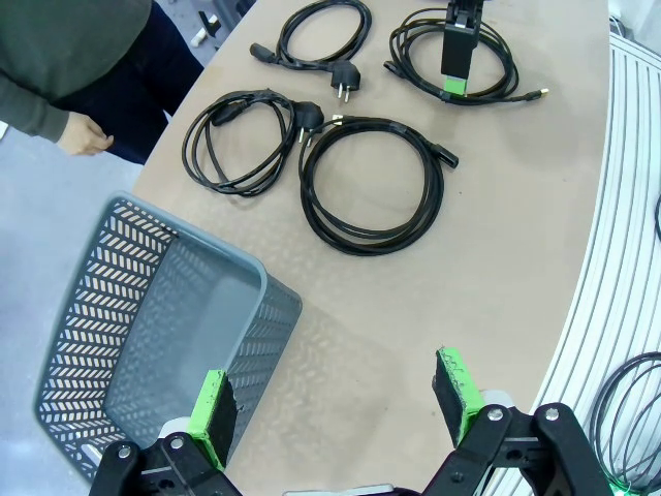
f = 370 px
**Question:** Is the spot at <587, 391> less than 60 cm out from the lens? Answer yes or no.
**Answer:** Yes

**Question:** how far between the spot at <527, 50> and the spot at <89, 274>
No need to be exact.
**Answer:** 63 cm

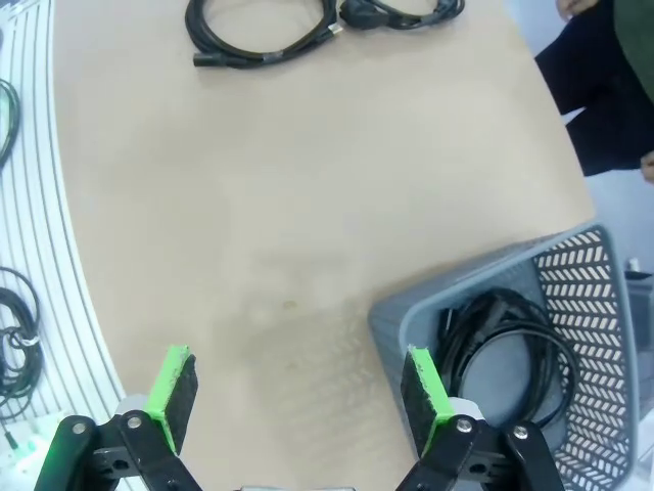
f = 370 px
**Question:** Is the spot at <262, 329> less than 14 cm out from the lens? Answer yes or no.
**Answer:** No

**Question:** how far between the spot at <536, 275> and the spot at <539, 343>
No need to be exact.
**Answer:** 8 cm

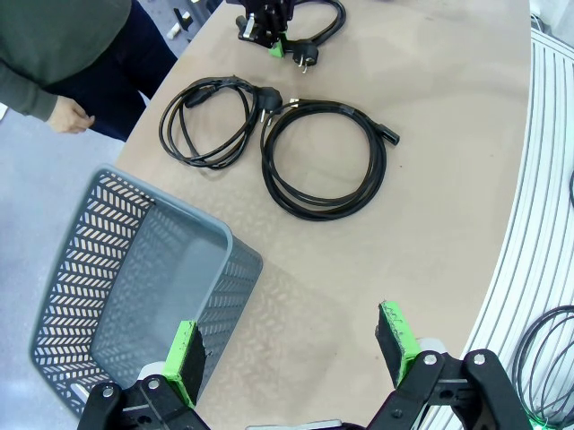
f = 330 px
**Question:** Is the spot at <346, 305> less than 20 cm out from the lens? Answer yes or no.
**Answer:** No

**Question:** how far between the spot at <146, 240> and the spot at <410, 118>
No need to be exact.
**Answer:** 42 cm

